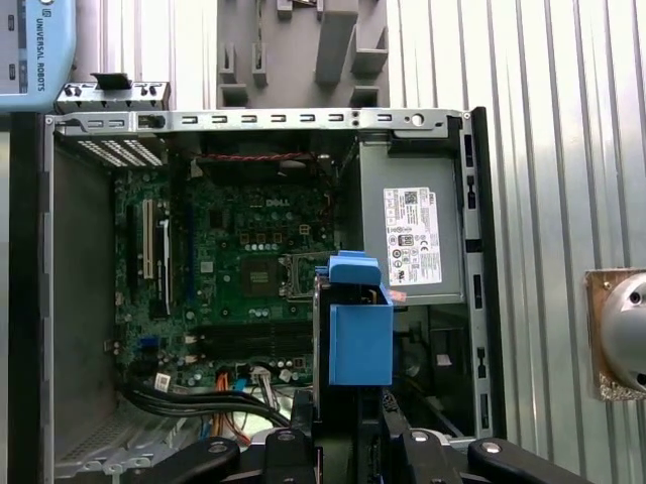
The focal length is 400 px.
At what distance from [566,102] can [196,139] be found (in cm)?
46.3

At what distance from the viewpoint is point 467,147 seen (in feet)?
1.04

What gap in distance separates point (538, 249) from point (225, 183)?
381mm

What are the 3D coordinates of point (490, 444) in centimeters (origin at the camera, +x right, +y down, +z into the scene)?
(4.5, 5.4, 10.8)

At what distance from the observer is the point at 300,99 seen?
47.3cm

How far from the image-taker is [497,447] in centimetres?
10.6

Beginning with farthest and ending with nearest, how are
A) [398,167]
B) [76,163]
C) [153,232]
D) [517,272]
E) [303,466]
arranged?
[517,272]
[153,232]
[76,163]
[398,167]
[303,466]

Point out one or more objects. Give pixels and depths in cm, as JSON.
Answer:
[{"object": "disk", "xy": [360, 323], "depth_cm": 12.3}]

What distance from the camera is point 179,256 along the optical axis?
0.39 m

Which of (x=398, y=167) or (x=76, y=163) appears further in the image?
(x=76, y=163)

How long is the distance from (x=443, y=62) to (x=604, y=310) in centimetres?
36.1

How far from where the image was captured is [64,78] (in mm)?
431

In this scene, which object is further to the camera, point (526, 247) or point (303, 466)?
point (526, 247)

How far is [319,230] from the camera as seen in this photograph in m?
0.45

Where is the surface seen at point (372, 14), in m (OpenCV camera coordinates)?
(0.061, -0.285, 0.486)

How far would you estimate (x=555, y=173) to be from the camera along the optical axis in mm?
496

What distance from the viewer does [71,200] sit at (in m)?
0.35

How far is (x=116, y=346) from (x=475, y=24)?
22.57 inches
